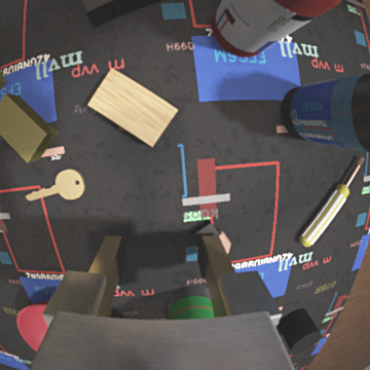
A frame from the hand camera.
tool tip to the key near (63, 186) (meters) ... 0.091
